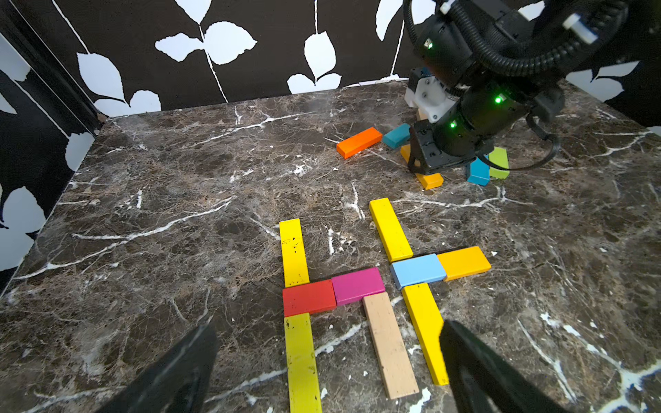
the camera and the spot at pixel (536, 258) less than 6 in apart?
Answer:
no
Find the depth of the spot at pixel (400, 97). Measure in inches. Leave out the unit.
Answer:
21.6
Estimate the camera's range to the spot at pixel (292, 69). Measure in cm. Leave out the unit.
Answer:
56.1
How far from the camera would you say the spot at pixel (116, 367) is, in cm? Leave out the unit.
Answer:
24.3
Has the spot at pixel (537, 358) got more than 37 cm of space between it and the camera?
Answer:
no
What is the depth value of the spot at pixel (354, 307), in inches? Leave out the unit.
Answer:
10.9
